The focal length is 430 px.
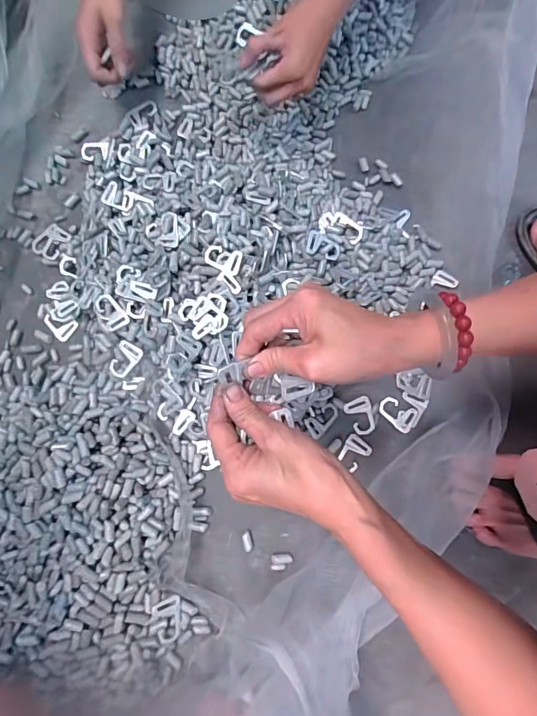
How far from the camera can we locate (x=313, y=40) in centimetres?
42.8

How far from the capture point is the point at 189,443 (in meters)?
0.495

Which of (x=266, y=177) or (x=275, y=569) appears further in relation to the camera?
(x=266, y=177)

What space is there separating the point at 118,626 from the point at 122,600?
0.022m

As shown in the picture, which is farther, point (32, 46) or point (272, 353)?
point (32, 46)

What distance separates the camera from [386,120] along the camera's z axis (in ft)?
1.843

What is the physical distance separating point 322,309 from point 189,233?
29.7cm

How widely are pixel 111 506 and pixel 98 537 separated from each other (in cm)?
3.1

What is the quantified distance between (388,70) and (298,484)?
57.0 centimetres

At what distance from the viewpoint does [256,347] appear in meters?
0.298

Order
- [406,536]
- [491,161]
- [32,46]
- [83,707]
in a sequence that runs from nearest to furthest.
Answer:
[406,536] → [83,707] → [491,161] → [32,46]

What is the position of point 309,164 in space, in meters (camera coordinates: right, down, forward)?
(0.054, -0.255, 0.561)

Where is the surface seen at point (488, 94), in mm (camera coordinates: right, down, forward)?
(261, -314, 508)

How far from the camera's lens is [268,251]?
49.8 centimetres

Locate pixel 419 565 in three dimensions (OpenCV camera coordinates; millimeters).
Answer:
(94, 130, 267)

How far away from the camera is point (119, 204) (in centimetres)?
53.9

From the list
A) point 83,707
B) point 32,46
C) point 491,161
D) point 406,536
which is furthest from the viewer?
point 32,46

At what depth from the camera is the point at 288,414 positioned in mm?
318

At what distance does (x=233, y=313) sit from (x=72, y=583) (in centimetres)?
32.5

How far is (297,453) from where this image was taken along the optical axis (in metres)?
0.279

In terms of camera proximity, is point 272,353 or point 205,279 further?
point 205,279

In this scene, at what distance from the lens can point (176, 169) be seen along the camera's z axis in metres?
0.557

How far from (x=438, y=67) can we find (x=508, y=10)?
0.426ft
